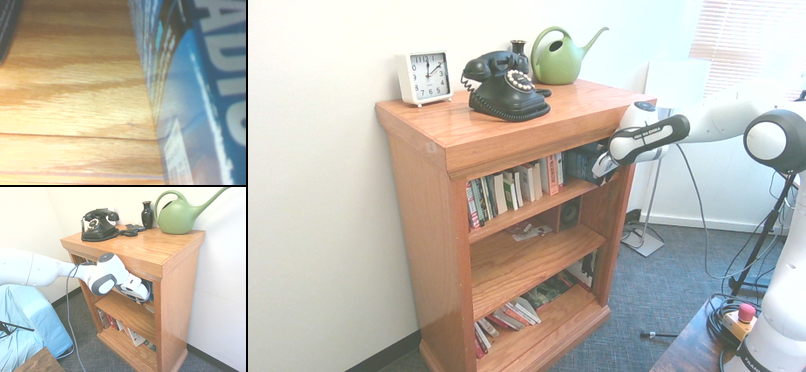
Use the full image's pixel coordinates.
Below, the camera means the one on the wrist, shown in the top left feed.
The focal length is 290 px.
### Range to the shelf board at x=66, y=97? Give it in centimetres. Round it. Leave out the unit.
16

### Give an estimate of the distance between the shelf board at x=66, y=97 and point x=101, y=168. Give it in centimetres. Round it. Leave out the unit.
4

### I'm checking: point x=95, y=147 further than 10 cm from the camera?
Yes

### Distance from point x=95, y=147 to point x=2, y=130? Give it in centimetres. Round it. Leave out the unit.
5

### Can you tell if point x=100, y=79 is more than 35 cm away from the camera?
No

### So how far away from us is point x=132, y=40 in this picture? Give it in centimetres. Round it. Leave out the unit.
18

